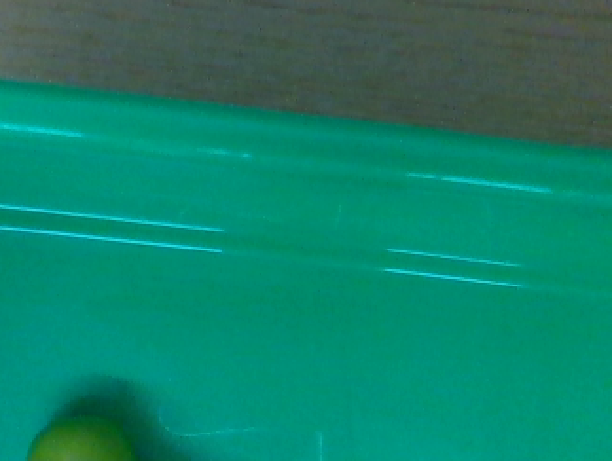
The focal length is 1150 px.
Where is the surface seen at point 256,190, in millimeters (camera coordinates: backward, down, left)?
(-271, -9, 12)

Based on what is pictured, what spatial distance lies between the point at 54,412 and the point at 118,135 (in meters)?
0.154

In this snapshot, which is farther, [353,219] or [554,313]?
[554,313]

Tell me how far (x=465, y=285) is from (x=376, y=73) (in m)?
0.073

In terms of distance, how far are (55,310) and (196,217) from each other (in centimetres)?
5.9

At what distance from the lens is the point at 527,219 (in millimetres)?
270

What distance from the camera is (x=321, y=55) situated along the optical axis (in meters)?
0.368

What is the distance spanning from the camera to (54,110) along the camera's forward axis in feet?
0.760

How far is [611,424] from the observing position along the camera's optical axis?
14.71 inches

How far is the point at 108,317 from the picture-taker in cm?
36.1

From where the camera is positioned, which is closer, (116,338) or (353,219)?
(353,219)

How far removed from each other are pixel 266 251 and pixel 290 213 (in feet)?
0.188

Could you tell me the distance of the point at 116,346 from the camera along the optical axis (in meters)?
0.361

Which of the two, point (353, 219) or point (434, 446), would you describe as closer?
point (353, 219)

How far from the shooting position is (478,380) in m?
0.370

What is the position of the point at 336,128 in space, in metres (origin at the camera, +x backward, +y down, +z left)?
(-0.236, -0.021, -0.006)

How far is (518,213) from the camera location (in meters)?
0.262

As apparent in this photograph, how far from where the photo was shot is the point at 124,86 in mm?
365

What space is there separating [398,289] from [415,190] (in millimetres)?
124

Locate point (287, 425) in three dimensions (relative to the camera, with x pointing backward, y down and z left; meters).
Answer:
(-0.366, 0.062, 0.006)

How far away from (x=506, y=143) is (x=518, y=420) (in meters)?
0.155
